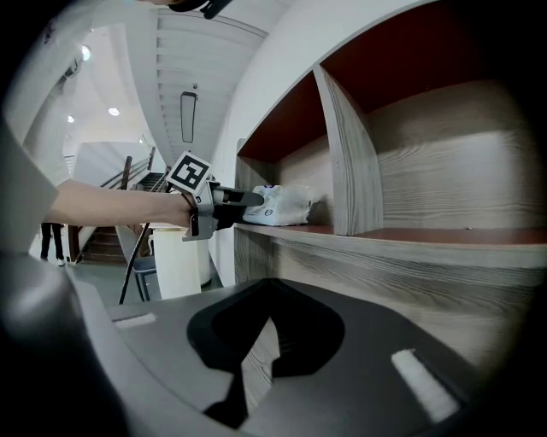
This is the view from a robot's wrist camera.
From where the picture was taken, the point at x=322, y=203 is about 10 inches away.
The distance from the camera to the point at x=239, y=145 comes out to 14 inches.
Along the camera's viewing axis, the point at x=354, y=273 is 8 inches out.
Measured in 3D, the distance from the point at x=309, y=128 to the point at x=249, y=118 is 27 inches.
